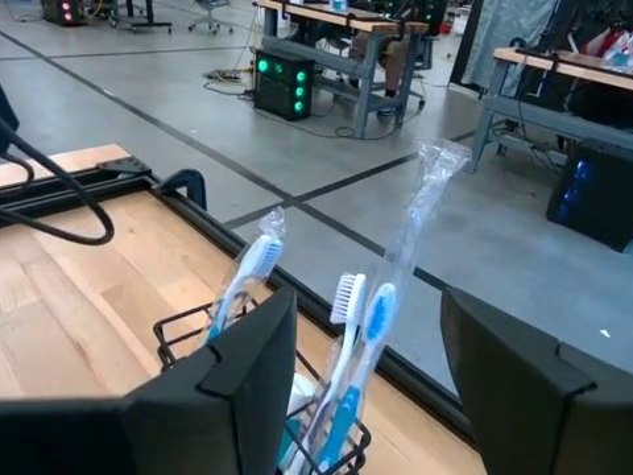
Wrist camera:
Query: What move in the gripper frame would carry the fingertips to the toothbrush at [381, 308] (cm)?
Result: right by 1.4, then down by 6.0, then forward by 10.1
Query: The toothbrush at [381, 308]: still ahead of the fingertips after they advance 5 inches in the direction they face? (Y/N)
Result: N
